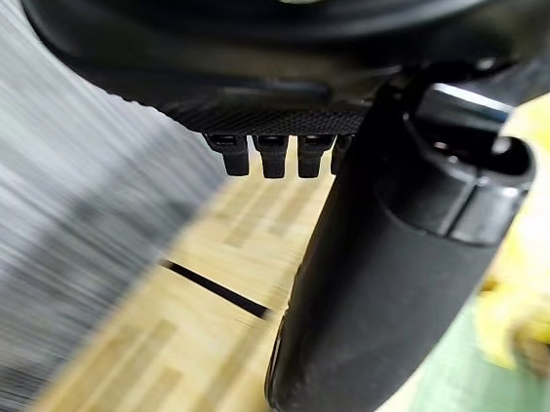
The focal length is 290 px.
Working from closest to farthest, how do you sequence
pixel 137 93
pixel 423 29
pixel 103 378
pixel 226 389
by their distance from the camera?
1. pixel 423 29
2. pixel 137 93
3. pixel 226 389
4. pixel 103 378

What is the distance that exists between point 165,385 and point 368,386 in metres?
0.412

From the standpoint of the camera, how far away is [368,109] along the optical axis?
6.4 centimetres

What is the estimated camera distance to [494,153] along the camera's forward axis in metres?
0.052

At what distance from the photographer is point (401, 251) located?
55mm

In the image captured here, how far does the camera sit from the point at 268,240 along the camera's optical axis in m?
0.481

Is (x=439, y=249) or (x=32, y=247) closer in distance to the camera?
(x=439, y=249)

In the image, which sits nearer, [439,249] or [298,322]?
[439,249]

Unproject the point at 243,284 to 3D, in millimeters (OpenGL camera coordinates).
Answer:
(-46, -119, -444)

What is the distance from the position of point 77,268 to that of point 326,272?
75.5cm

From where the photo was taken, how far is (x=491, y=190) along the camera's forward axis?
4.7 centimetres

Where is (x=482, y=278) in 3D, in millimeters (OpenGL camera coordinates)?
(43, -15, -58)

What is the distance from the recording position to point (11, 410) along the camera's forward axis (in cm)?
59.9

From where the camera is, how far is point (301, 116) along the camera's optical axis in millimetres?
75

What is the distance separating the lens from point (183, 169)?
0.816m

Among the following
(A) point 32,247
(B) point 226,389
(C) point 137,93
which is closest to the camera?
(C) point 137,93

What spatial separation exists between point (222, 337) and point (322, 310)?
0.373 m

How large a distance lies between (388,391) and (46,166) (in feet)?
2.398

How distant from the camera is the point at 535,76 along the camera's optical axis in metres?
0.048

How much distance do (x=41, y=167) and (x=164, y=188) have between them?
0.815 ft

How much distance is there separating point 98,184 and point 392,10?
76.0 cm

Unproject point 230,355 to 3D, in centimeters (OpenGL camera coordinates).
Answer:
(-5.5, -18.9, -37.3)

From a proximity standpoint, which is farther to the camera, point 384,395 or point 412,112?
point 384,395
